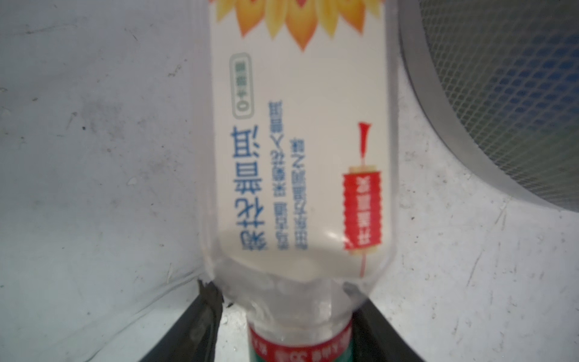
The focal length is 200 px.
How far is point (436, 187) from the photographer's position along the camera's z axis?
0.115 meters

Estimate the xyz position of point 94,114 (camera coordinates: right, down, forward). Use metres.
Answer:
(-0.098, -0.030, 0.104)

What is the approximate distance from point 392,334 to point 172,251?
0.104 m

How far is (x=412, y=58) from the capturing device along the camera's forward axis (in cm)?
10.7

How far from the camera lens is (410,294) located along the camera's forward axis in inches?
4.56

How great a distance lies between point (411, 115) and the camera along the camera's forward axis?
11.3 cm

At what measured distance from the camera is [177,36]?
106 mm

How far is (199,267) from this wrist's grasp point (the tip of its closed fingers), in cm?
4.8

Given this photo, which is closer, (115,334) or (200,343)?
(200,343)

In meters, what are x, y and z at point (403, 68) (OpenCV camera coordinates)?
(0.065, -0.056, 0.112)

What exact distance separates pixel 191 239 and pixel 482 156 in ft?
0.511

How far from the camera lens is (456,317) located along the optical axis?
11.8cm

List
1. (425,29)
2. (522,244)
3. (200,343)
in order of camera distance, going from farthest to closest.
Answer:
1. (522,244)
2. (425,29)
3. (200,343)

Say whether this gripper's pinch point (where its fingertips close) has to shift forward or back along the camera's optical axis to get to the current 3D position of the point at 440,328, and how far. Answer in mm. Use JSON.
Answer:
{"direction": "forward", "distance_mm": 22}

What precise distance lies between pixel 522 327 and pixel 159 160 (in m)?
0.227

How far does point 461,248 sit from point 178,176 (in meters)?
0.163

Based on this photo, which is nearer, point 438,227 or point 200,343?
point 200,343

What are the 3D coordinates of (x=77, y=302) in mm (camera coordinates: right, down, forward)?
(-108, 61, 105)

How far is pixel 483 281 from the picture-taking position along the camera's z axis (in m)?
0.119

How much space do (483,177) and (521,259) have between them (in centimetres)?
5.3

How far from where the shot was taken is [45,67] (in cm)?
10.3

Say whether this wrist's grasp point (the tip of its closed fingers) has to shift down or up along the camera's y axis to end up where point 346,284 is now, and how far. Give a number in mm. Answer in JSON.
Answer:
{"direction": "up", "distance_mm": 24}

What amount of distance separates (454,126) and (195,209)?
5.53 inches

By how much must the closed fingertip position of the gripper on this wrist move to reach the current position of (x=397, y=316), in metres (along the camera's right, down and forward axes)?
(0.064, 0.023, 0.020)

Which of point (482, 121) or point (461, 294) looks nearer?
point (482, 121)

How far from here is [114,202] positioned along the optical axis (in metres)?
0.106

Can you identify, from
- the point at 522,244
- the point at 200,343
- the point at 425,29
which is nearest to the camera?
the point at 200,343
